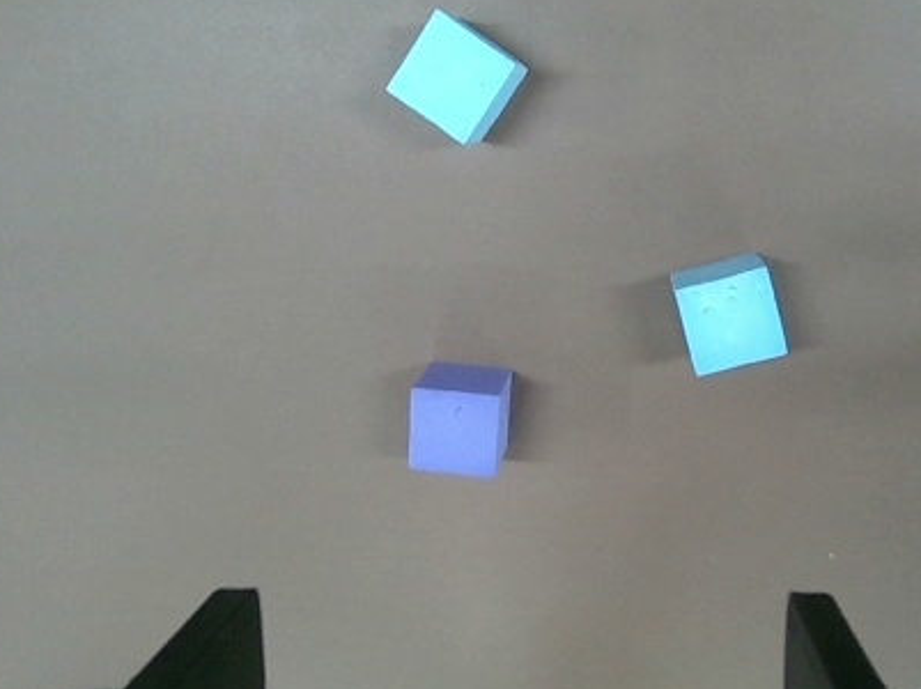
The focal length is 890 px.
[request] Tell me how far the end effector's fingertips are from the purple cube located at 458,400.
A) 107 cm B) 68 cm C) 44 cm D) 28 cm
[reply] C) 44 cm
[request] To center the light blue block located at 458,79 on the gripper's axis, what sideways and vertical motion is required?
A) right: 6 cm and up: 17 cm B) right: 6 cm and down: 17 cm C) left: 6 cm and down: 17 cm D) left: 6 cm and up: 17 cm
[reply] D) left: 6 cm and up: 17 cm
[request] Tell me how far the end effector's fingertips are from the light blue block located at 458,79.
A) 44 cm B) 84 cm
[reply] A) 44 cm
